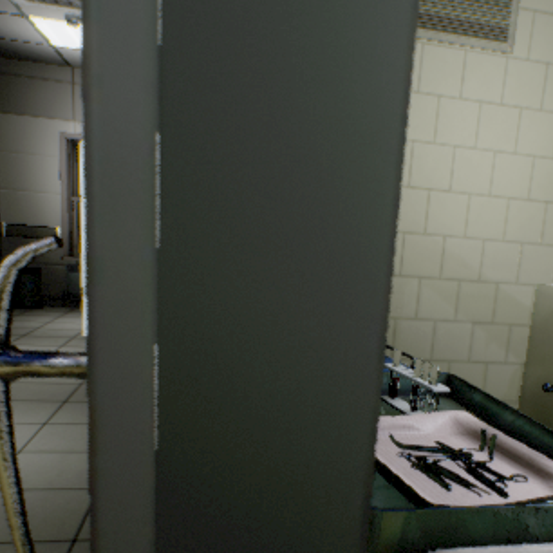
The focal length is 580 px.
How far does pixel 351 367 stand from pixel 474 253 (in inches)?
120

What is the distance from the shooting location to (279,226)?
1.89ft

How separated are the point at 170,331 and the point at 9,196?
30.2 ft

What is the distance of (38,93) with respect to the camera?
8.93 metres

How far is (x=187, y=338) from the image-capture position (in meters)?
0.57

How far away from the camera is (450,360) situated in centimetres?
344

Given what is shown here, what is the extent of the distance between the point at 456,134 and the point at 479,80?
1.03ft

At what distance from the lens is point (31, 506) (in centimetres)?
261

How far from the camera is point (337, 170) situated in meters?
0.58

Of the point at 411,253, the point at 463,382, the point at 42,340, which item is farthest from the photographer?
the point at 42,340

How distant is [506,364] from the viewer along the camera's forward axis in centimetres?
348

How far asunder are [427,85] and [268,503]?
313cm

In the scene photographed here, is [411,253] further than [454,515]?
Yes

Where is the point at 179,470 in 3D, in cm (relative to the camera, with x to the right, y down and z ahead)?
(-10, 20, 58)

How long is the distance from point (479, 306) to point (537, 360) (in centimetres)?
115

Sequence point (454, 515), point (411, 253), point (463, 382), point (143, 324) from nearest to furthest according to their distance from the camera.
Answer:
point (143, 324)
point (454, 515)
point (463, 382)
point (411, 253)

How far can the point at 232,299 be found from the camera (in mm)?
576

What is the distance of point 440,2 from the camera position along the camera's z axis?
3289 mm

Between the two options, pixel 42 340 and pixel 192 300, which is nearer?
pixel 192 300

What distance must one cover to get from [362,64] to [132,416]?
15.7 inches

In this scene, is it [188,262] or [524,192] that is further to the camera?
[524,192]

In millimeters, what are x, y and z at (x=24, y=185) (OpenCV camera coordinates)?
(-3469, -1171, 8985)

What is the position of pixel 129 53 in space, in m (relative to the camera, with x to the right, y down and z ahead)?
(-0.12, -0.18, 0.55)
